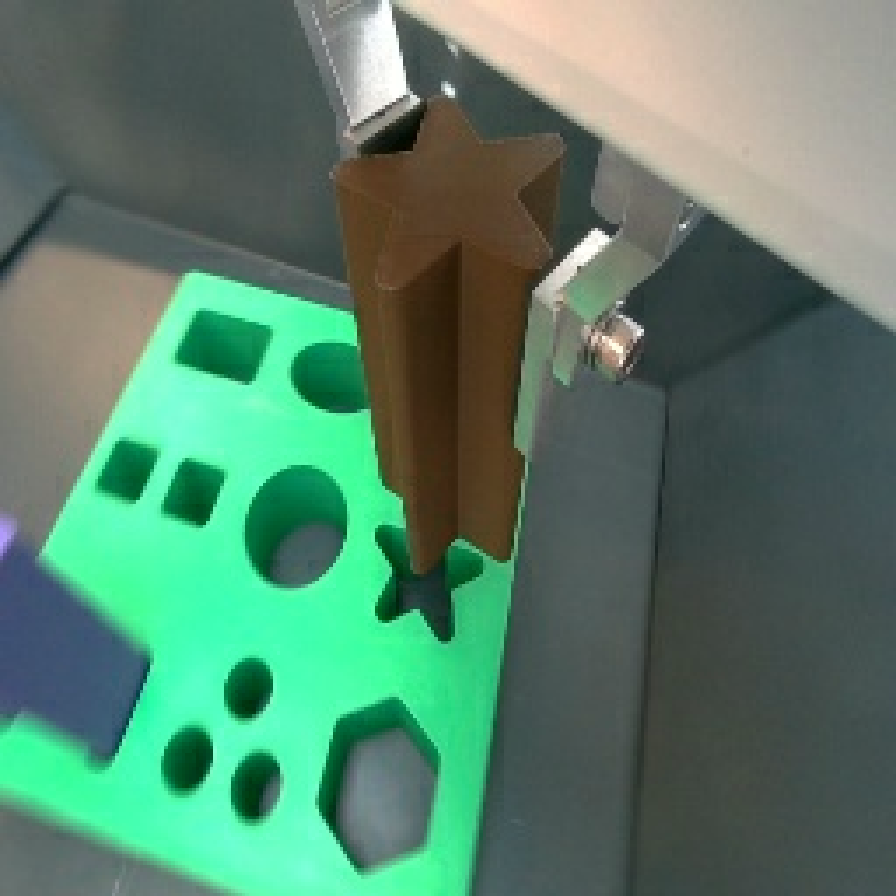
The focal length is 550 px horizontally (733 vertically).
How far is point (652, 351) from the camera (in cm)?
37.2
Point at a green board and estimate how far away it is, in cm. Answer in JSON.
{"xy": [239, 435], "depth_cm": 30.0}
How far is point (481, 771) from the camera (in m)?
0.234
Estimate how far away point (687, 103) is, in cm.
6.9
